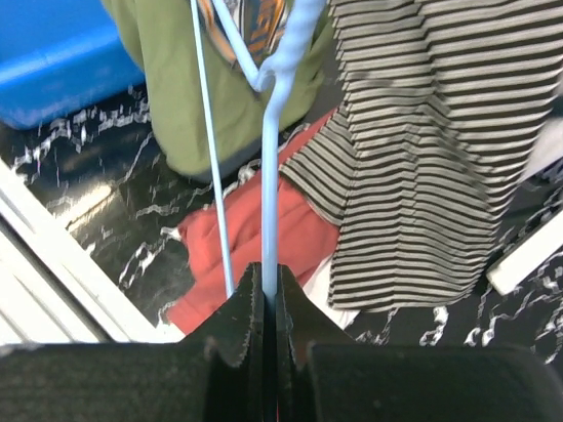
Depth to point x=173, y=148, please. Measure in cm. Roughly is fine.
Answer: 35 centimeters.
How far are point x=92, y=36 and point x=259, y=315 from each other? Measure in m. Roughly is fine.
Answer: 0.31 meters.
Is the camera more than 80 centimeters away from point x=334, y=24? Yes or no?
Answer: No.
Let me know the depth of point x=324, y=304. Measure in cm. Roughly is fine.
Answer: 42 centimeters.
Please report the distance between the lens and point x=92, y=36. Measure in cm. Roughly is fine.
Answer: 31 centimeters.
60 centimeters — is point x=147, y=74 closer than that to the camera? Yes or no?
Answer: Yes.
